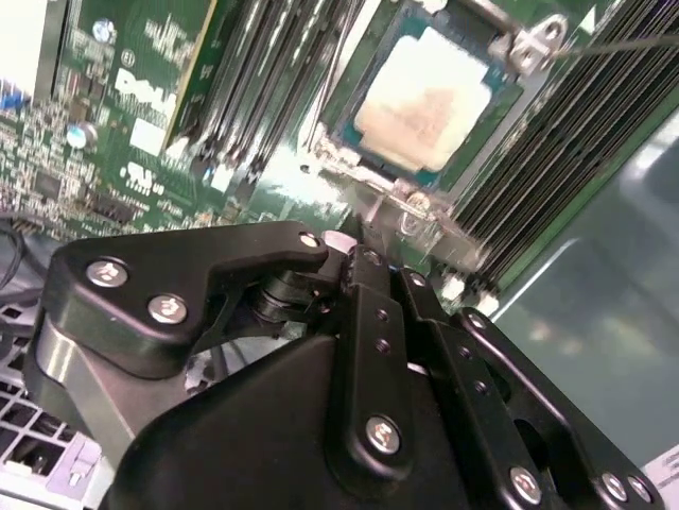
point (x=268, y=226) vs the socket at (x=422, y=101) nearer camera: Point (x=268, y=226).
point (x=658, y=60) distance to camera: 15.8cm.
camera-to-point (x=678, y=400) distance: 12.4cm.
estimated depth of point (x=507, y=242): 20.1cm.
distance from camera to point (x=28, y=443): 19.4cm.
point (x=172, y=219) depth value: 20.3cm.
